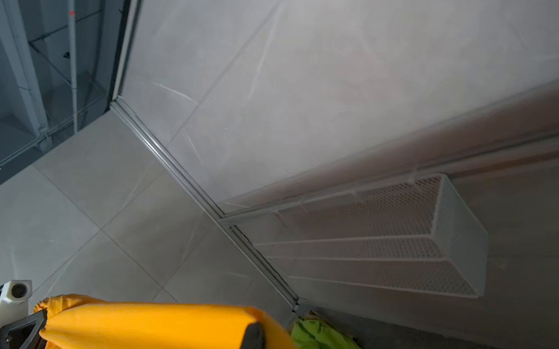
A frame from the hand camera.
From the camera, how far is the surface at x=242, y=313? -> 4.1 inches.
Checking: how far is the surface at x=338, y=135 from the surface at x=242, y=313? -> 15.6 inches.
What's the camera's distance to the surface at x=338, y=135? -> 18.4 inches.
